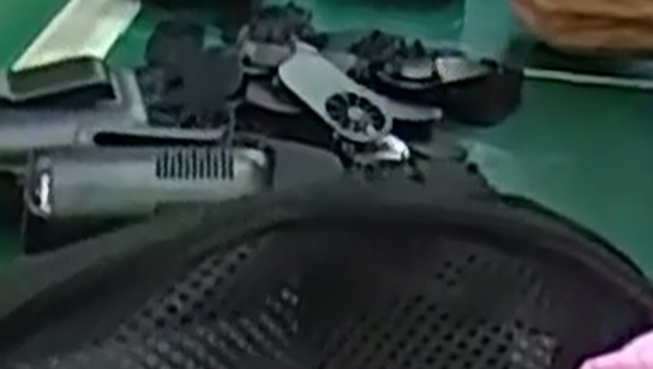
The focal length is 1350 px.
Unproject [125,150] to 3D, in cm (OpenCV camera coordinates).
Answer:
(-6.8, -1.2, 45.7)

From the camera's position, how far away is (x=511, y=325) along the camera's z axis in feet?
1.14

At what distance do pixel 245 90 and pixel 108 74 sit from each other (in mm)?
104

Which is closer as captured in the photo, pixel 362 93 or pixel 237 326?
pixel 237 326

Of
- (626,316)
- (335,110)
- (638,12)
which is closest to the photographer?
(626,316)

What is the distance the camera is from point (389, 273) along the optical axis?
0.34 m

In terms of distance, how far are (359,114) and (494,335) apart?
0.860ft

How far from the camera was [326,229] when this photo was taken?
1.070ft

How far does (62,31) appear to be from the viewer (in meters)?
0.72

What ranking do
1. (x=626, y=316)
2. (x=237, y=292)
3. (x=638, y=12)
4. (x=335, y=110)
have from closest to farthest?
(x=237, y=292) < (x=626, y=316) < (x=335, y=110) < (x=638, y=12)

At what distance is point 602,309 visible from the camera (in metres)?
0.36

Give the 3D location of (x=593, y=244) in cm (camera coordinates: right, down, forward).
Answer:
(7.1, 1.6, 36.7)

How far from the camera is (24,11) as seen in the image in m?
0.99

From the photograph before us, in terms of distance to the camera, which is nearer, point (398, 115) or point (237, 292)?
point (237, 292)

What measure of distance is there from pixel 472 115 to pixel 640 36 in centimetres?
12.0

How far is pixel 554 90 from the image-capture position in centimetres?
70.4

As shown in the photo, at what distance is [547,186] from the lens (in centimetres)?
61.2

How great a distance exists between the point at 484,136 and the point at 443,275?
296mm

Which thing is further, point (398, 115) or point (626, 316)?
point (398, 115)

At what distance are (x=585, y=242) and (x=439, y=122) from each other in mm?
260

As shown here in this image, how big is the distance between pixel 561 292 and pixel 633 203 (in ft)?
0.85

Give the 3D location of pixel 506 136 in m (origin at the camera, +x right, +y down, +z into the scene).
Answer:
(0.082, -0.022, 0.632)

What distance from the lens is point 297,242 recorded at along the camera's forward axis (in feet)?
1.07
